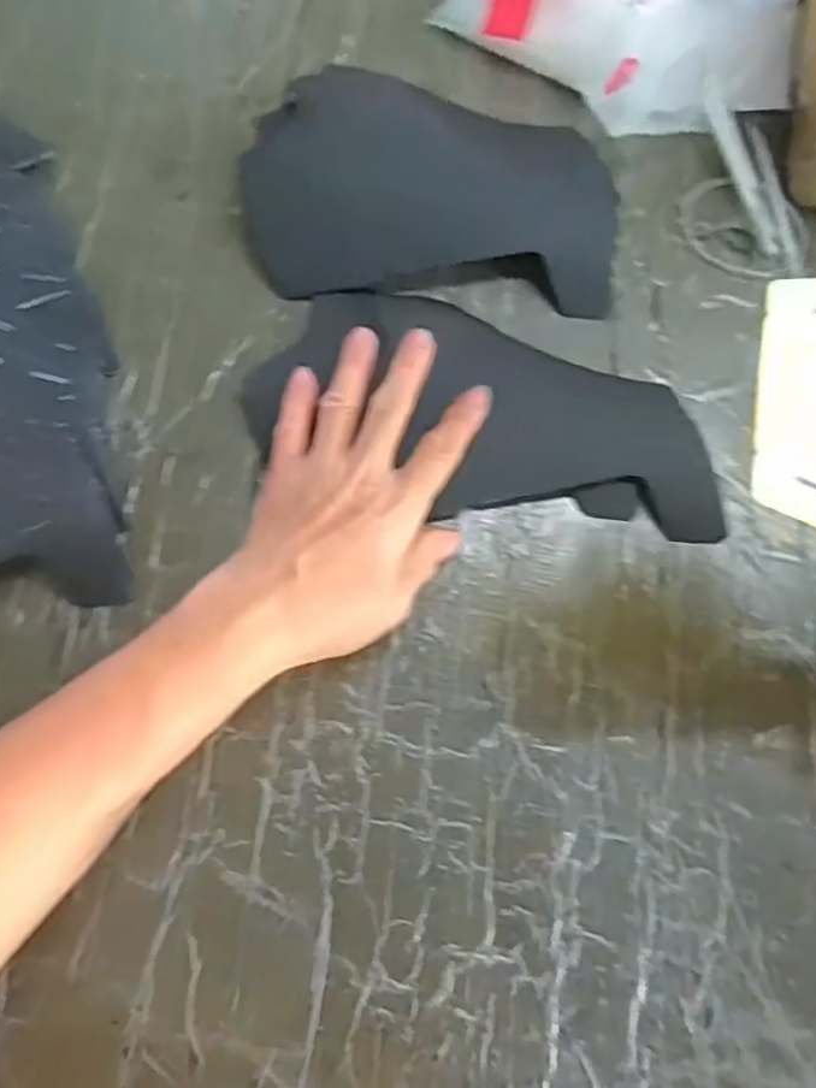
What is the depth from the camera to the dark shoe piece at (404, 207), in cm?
40.3
